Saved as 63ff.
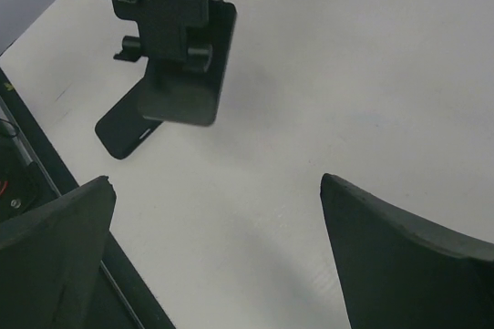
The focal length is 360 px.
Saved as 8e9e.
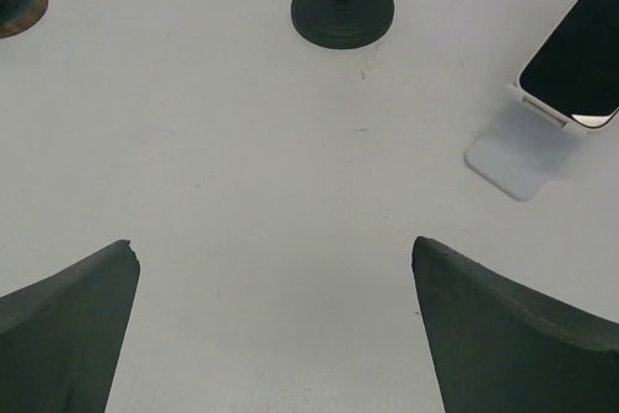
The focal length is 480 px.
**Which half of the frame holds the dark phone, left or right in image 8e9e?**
right

